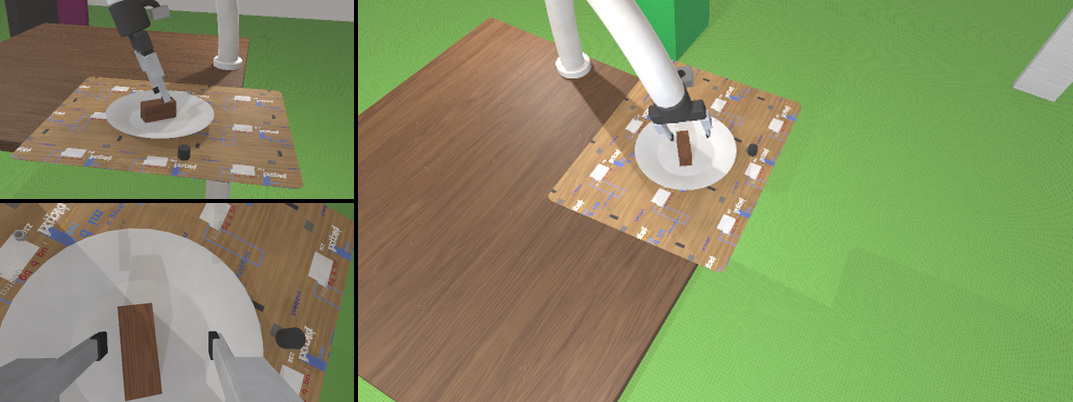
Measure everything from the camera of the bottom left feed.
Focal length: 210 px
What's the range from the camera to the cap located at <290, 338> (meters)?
0.220m
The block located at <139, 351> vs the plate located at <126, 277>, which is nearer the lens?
the block
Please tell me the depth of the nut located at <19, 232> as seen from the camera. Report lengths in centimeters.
22.2cm
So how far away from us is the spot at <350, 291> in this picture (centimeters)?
108.4cm
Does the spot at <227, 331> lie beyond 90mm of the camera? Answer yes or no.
yes
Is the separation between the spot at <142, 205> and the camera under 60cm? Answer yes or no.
yes
